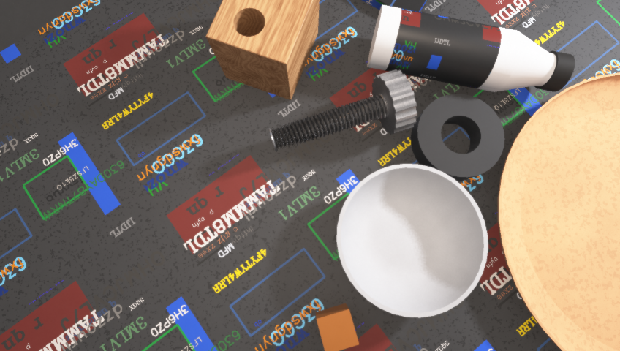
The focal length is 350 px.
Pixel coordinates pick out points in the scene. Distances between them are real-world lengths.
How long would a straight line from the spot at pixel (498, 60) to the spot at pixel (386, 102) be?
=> 9 cm
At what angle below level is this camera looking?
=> 79°
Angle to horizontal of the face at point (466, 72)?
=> 65°
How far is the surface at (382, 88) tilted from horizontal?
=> 90°
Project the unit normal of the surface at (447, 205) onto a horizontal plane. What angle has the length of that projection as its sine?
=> 47°
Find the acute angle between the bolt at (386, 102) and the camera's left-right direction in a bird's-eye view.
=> 18°
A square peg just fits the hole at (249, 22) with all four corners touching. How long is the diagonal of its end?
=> 2 cm
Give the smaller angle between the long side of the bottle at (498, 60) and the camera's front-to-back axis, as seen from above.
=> 79°
